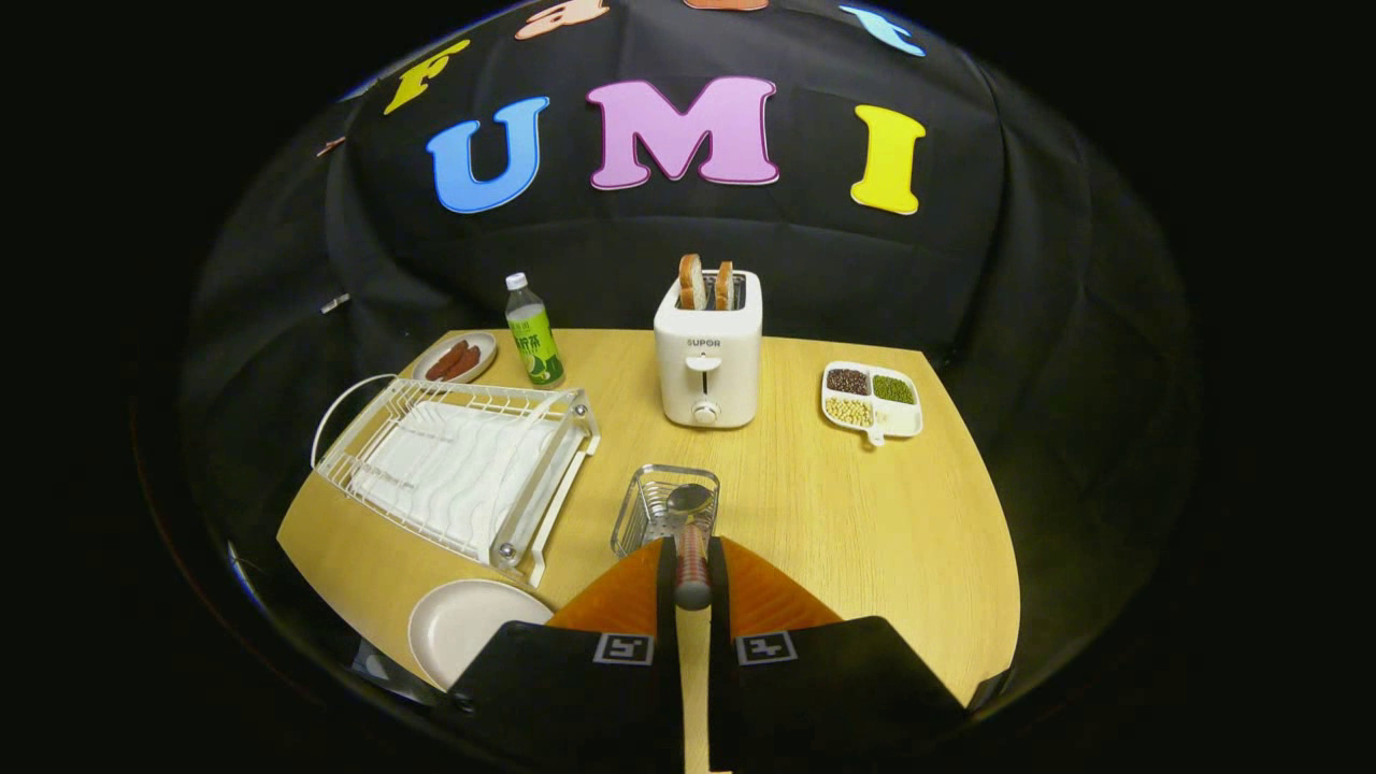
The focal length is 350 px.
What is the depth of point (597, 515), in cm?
34.9
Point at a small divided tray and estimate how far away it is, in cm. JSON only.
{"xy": [876, 415], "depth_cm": 43.1}
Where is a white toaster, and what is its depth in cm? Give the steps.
Pixel: (704, 340)
Opposite edges: (656, 348), (760, 348)
Size in the image = 760 - 656 = 104 px
True size: about 11.3 cm
Depth = focal length * true size / size in the image = 350 * 11.3 / 104 = 38.0 cm
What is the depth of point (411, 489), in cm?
34.7
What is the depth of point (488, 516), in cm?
26.3
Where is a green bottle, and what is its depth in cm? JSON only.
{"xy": [528, 318], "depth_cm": 43.6}
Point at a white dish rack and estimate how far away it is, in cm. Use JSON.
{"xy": [456, 455], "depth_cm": 39.9}
